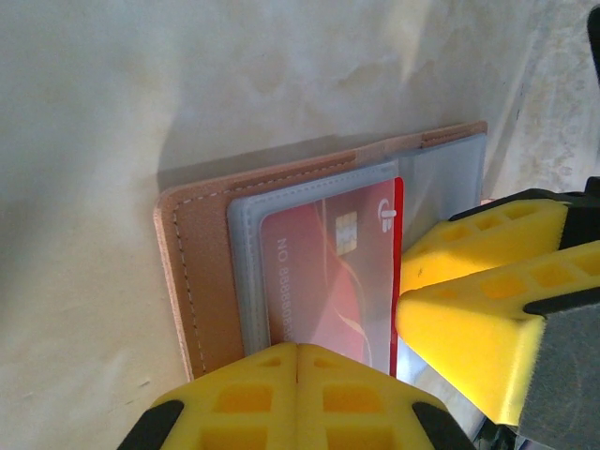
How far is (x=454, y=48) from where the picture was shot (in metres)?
0.15

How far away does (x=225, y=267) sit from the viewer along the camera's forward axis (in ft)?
0.27

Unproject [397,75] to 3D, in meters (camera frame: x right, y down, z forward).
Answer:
(0.035, -0.051, 0.124)

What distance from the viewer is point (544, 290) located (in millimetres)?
91

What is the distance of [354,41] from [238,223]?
0.07m

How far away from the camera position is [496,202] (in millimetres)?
144

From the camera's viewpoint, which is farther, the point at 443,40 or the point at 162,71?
the point at 443,40

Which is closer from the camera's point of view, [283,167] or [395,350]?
[283,167]

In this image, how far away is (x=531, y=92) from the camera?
227mm

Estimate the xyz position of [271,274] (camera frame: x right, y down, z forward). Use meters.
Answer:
(-0.005, 0.011, 0.086)

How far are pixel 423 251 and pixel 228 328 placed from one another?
7.8cm

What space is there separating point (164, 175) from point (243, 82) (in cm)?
2.8

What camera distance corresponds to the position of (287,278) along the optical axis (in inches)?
3.53

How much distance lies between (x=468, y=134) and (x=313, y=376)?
13.3 centimetres

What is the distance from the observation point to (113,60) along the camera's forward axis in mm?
64

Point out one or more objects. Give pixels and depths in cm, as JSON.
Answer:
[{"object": "red credit card", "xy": [328, 272], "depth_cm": 9.9}]

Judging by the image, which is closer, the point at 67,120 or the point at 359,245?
the point at 67,120

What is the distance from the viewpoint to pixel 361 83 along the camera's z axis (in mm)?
112
